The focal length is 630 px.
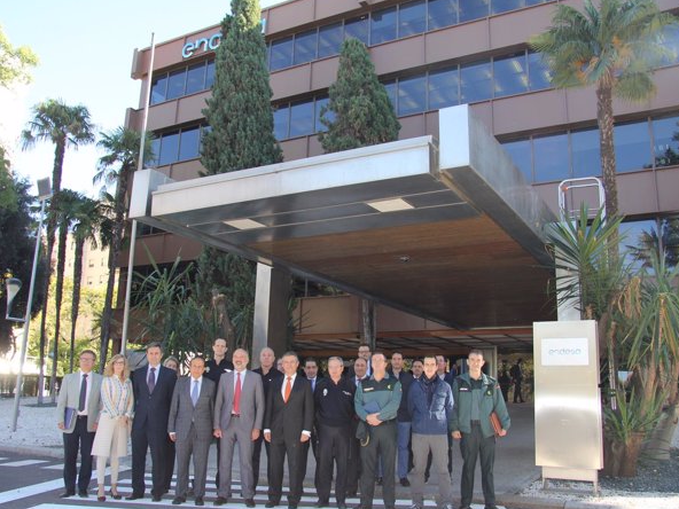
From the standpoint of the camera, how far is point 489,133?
27.0 feet

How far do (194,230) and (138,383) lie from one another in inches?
140

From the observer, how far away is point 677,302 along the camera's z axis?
874 cm

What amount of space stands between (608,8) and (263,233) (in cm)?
1000

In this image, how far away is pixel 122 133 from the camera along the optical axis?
2494 cm

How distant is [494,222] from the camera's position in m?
9.67

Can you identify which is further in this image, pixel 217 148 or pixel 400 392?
pixel 217 148

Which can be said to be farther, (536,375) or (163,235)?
(163,235)

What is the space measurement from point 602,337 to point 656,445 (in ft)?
7.20

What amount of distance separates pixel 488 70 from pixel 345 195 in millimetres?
16075

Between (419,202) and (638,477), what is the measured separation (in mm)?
5021

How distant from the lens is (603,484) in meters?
8.68

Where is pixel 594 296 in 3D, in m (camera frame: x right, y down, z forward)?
(3.85, 0.63, 9.53)

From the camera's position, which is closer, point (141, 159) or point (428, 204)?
point (428, 204)

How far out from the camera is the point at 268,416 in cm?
755

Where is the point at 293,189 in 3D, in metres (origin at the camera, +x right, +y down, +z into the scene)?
(-0.63, -0.88, 8.56)

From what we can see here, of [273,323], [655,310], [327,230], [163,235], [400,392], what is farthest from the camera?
[163,235]

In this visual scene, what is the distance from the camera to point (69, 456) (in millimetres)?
7861

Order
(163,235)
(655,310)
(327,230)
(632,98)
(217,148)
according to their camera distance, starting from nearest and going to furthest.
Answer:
(655,310) → (327,230) → (632,98) → (217,148) → (163,235)

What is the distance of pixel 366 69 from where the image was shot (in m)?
20.1

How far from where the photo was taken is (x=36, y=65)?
84.8ft

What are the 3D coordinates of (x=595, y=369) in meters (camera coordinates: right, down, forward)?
(3.31, 1.49, 8.16)

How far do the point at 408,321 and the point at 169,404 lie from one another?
15.1 m
